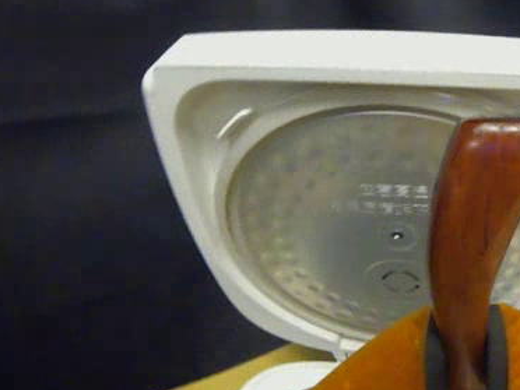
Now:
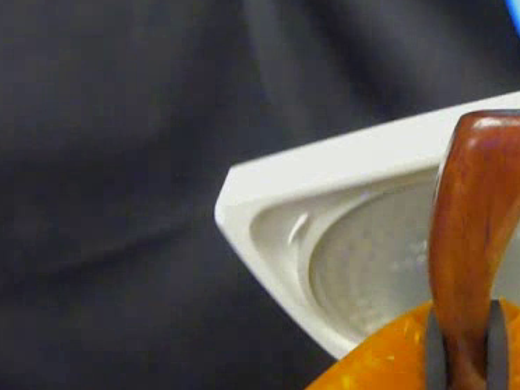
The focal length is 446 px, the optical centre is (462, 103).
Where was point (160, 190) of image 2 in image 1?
[117, 67]
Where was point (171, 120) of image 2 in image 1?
[149, 3]
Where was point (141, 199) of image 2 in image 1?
[92, 77]
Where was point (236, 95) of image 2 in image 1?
out of view
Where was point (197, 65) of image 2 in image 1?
out of view
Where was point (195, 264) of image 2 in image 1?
[120, 159]
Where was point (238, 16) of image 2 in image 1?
out of view
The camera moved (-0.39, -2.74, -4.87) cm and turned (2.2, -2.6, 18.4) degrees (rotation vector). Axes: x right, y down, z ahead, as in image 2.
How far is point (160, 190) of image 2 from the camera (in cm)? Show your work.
Match in image 1: (117, 67)
Lens distortion: too large to triangulate
Depth by eye ≈ 62.5 cm
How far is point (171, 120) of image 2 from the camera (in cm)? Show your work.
Match in image 1: (149, 3)
Lens distortion: too large to triangulate
Depth by eye ≈ 60.5 cm
